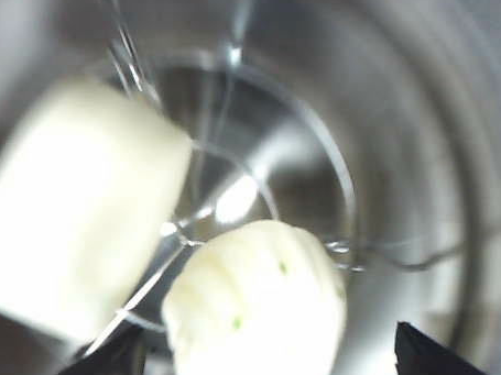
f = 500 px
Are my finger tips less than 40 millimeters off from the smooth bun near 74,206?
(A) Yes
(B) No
B
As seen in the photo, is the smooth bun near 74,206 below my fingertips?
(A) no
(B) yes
A
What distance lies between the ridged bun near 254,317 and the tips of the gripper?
0.9 centimeters
